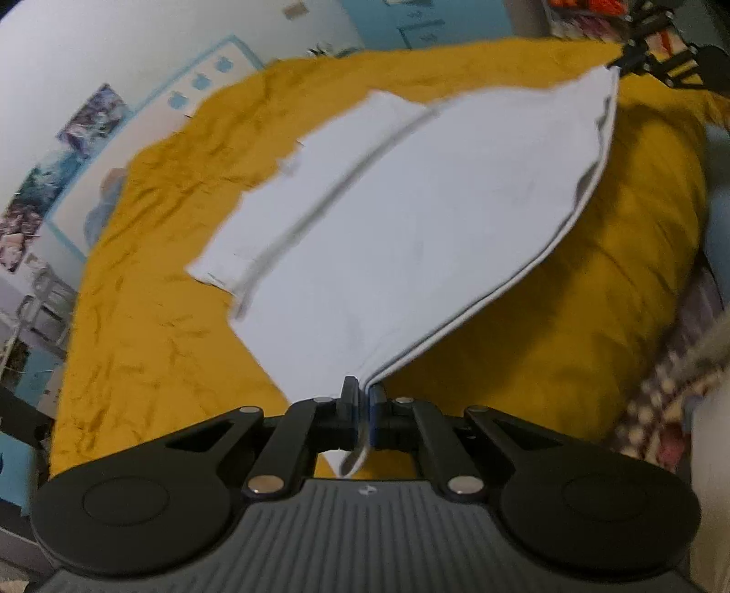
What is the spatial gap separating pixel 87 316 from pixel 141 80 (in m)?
1.433

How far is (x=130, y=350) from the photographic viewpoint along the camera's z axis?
20.15 inches

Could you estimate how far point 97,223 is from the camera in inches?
46.38

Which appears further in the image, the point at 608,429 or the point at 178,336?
the point at 178,336

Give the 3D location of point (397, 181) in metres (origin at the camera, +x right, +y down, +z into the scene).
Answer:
(0.037, -0.127, 0.330)

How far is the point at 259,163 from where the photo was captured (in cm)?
71.3

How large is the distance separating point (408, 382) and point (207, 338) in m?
0.287

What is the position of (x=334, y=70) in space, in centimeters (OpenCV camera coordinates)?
(-9.9, -83.7, 100.1)

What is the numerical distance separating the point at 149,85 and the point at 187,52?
0.289 m

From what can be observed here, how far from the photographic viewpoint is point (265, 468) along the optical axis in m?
0.066

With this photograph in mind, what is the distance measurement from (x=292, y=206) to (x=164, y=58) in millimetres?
1817

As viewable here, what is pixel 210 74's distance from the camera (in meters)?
1.447

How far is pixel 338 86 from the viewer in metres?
0.820

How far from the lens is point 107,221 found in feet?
3.838

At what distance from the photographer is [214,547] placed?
4.2cm

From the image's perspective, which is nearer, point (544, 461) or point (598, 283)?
point (544, 461)

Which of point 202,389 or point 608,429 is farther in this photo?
point 202,389

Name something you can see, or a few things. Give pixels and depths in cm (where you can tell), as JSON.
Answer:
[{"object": "mustard-yellow bed cover", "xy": [151, 329], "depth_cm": 51.0}, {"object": "purple spotted cloth", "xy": [675, 392]}, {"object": "blue-framed panel", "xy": [196, 86], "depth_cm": 144.7}, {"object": "white garment", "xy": [410, 237]}]
